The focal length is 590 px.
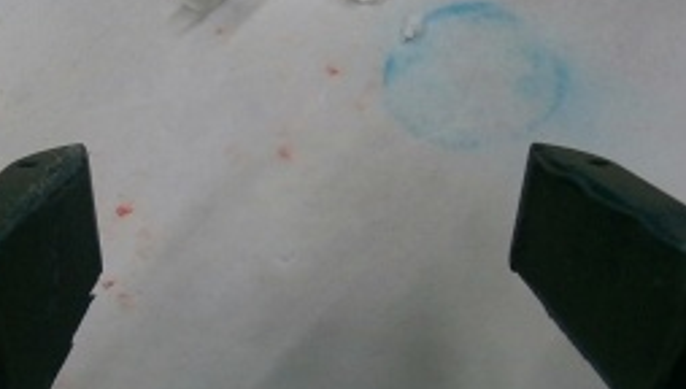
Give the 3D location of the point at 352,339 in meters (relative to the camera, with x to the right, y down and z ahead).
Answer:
(0.002, 0.031, 0.126)

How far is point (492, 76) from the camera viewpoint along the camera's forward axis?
15.7 cm

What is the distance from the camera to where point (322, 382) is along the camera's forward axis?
12.2 cm

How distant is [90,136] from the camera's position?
0.167 metres

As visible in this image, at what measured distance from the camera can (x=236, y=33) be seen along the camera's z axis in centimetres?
17.9

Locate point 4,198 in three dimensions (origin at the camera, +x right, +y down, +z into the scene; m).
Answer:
(-0.050, 0.000, 0.081)

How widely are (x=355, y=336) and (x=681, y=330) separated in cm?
6.6

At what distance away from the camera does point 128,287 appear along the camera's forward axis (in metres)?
0.139

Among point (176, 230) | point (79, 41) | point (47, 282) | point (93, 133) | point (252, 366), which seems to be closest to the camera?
point (47, 282)

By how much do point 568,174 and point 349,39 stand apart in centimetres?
9.6

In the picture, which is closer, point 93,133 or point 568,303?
point 568,303

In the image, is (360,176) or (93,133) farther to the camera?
(93,133)

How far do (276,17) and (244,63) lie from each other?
0.064 feet

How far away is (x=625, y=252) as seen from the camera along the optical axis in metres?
0.081

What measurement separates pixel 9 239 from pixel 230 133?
0.091 meters

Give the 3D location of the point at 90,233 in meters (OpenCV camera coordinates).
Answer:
(-0.045, 0.007, 0.100)

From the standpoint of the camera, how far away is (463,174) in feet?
0.470

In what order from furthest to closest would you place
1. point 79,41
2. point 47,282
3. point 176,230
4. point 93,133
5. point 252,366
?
point 79,41 → point 93,133 → point 176,230 → point 252,366 → point 47,282

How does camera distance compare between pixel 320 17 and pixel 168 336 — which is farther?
pixel 320 17

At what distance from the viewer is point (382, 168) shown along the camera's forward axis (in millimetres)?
147

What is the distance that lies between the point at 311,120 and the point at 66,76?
0.281 ft

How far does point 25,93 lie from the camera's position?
180 mm

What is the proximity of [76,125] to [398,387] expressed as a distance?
0.120m
